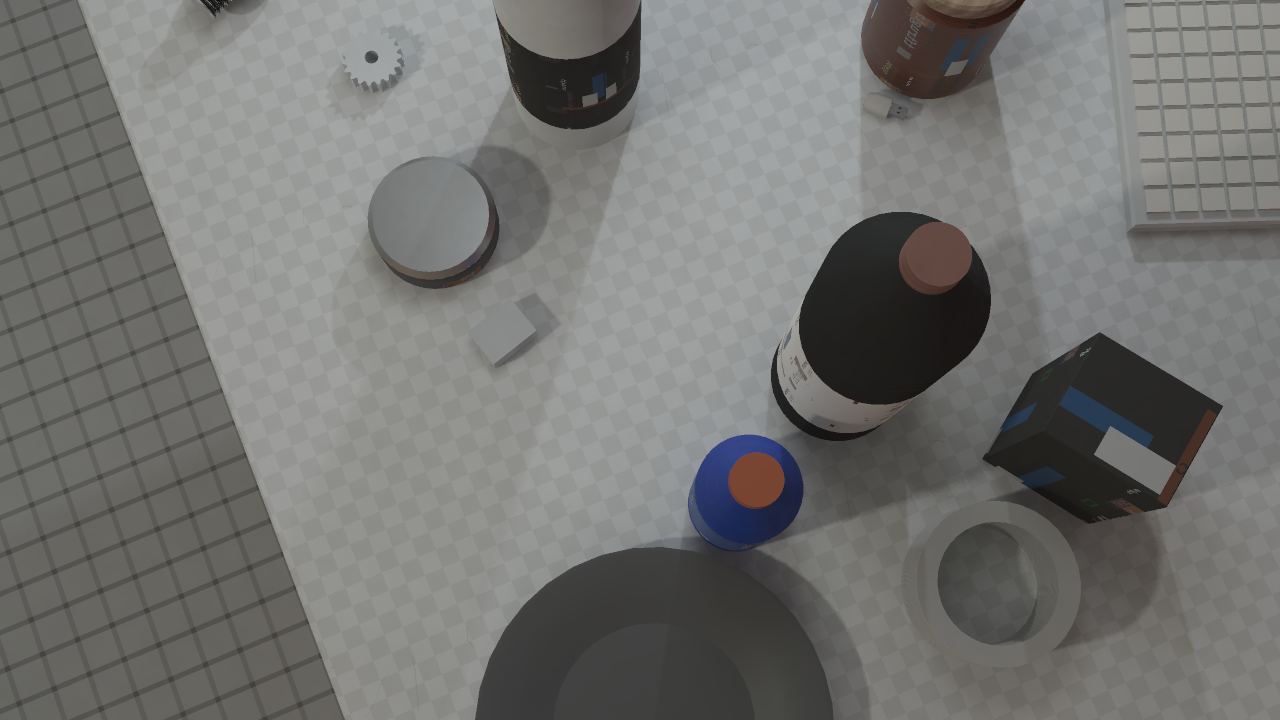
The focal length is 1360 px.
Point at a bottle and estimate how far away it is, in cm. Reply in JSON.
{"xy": [880, 324], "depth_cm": 65.4}
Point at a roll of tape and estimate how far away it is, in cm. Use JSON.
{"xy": [1046, 568], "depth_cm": 86.6}
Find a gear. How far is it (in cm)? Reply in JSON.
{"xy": [371, 51], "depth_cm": 94.4}
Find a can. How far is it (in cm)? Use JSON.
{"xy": [433, 222], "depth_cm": 89.8}
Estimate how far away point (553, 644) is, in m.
0.871
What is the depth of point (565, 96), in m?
0.849
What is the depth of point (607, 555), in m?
0.872
